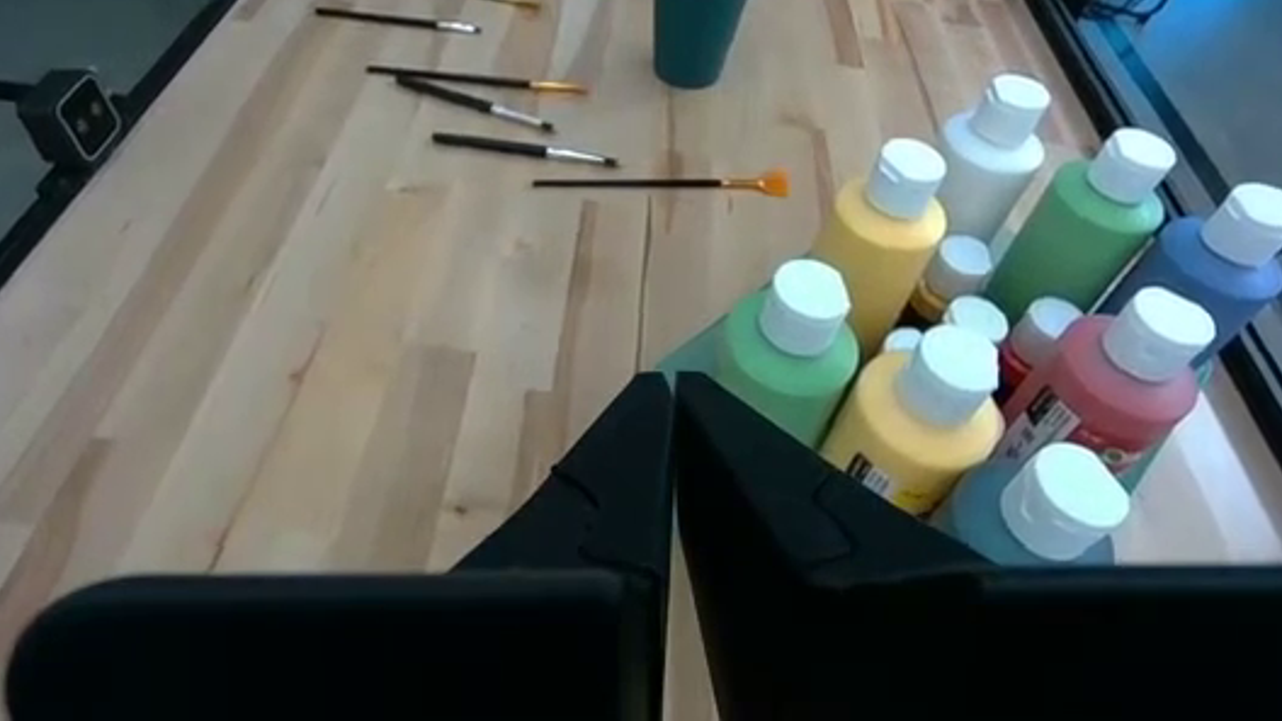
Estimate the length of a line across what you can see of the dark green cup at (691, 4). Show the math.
Actual size ≈ 6.6 cm
Edge pixels: (654, 4), (744, 4)
Size in the image = 744 - 654 = 90 px
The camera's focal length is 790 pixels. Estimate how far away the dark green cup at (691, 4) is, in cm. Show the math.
Depth = focal length * actual size / size in the image = 790 * 6.6 / 90 = 57.9 cm
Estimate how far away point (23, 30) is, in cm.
200.6
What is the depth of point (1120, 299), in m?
0.36
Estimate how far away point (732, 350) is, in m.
0.28
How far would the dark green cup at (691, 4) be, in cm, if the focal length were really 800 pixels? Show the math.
Depth = focal length * actual size / size in the image = 800 * 6.6 / 90 = 58.7 cm
